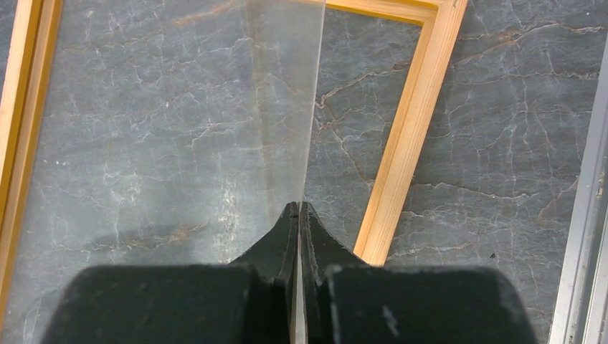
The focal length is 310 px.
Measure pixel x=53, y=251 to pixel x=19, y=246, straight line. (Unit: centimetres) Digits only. 4.0
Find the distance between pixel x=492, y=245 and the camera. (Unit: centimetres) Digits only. 20.1
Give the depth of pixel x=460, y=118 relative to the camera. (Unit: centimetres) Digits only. 20.1
